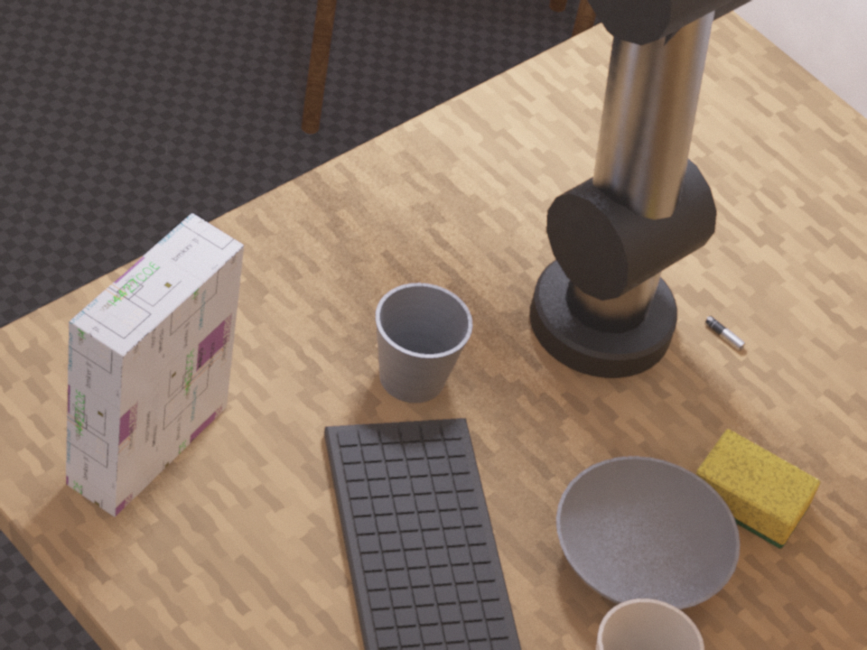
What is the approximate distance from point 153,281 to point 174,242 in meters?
0.046

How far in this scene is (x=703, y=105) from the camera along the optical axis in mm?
2306

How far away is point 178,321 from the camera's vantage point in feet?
5.768

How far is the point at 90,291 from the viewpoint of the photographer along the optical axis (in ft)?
6.637

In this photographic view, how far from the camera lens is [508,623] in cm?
183.3

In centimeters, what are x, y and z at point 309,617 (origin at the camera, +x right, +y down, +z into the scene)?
(-10.4, 24.5, 182.6)

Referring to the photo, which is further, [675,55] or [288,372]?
[288,372]

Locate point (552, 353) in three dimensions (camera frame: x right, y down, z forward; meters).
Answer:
(0.111, 0.027, 2.042)

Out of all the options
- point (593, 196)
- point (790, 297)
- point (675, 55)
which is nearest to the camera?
point (675, 55)

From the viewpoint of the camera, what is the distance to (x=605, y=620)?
5.681 feet

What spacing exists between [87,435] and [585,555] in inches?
17.45

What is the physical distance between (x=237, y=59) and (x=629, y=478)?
172.6 cm

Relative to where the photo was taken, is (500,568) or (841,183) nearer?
(500,568)

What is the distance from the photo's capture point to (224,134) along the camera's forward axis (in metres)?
3.382

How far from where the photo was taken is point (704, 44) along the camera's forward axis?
1.811m

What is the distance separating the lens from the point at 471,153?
7.254 feet

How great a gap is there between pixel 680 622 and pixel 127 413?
0.477m
